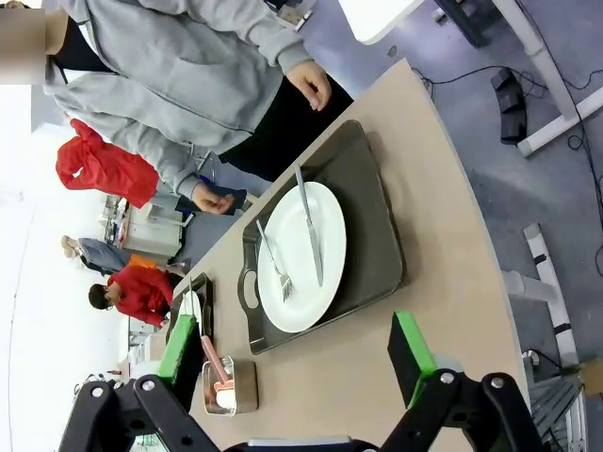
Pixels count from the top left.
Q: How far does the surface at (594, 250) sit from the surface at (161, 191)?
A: The distance is about 2733 mm.
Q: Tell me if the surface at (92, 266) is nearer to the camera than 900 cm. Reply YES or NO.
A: YES
